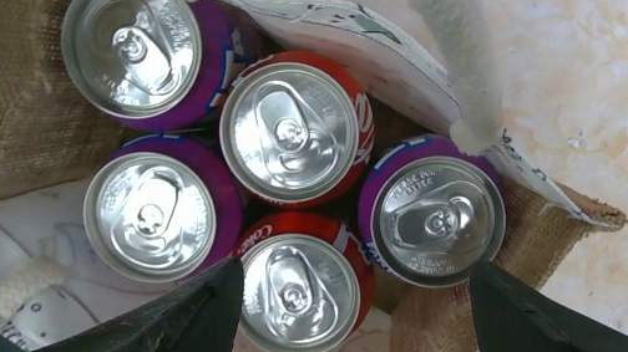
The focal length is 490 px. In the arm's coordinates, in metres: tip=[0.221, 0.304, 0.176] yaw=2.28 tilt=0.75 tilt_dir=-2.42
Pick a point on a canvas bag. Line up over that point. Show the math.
Canvas bag: at (38, 133)
Spot straight below the gripper: (359, 231)
Error right in the image ≈ -0.125 m
Error up in the image ≈ 0.040 m
Image right, in the arm's axes = (cos(yaw), sin(yaw)) = (cos(2.28), sin(2.28)) = (-0.651, 0.759)
Image up, in the arm's axes = (-sin(yaw), cos(yaw)) = (-0.759, -0.651)
Move = error right · image right + error up · image up = -0.125 · (-0.651, 0.759) + 0.040 · (-0.759, -0.651) = (0.051, -0.121) m
Target = tip + move = (0.221, 0.304) + (0.051, -0.121) = (0.272, 0.183) m
Length of the move = √(0.051² + (-0.121)²) = 0.131 m
Already lined up (within 0.02 m)? 0.131 ≥ 0.02, so no
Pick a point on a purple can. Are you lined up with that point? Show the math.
Purple can: at (431, 205)
Spot straight below the gripper: (359, 231)
Error right in the image ≈ 0.029 m
Error up in the image ≈ 0.014 m
Image right, in the arm's axes = (cos(yaw), sin(yaw)) = (cos(2.28), sin(2.28)) = (-0.651, 0.759)
Image up, in the arm's axes = (-sin(yaw), cos(yaw)) = (-0.759, -0.651)
Move = error right · image right + error up · image up = 0.029 · (-0.651, 0.759) + 0.014 · (-0.759, -0.651) = (-0.030, 0.013) m
Target = tip + move = (0.221, 0.304) + (-0.030, 0.013) = (0.191, 0.317) m
Length of the move = √((-0.030)² + 0.013²) = 0.033 m
Lined up (within 0.02 m)? 0.033 ≥ 0.02, so no
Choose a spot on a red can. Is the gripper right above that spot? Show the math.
Red can: at (309, 271)
Spot straight below the gripper: (359, 231)
Error right in the image ≈ -0.020 m
Error up in the image ≈ -0.014 m
Image right, in the arm's axes = (cos(yaw), sin(yaw)) = (cos(2.28), sin(2.28)) = (-0.651, 0.759)
Image up, in the arm's axes = (-sin(yaw), cos(yaw)) = (-0.759, -0.651)
Move = error right · image right + error up · image up = -0.020 · (-0.651, 0.759) + (-0.014) · (-0.759, -0.651) = (0.024, -0.006) m
Target = tip + move = (0.221, 0.304) + (0.024, -0.006) = (0.245, 0.298) m
Length of the move = √(0.024² + (-0.006)²) = 0.025 m
Lined up (within 0.02 m)? 0.025 ≥ 0.02, so no
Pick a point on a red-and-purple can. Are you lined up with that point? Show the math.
Red-and-purple can: at (162, 205)
Spot straight below the gripper: (359, 231)
Error right in the image ≈ -0.078 m
Error up in the image ≈ 0.013 m
Image right, in the arm's axes = (cos(yaw), sin(yaw)) = (cos(2.28), sin(2.28)) = (-0.651, 0.759)
Image up, in the arm's axes = (-sin(yaw), cos(yaw)) = (-0.759, -0.651)
Move = error right · image right + error up · image up = -0.078 · (-0.651, 0.759) + 0.013 · (-0.759, -0.651) = (0.041, -0.068) m
Target = tip + move = (0.221, 0.304) + (0.041, -0.068) = (0.262, 0.236) m
Length of the move = √(0.041² + (-0.068)²) = 0.079 m
Lined up (within 0.02 m)? 0.079 ≥ 0.02, so no
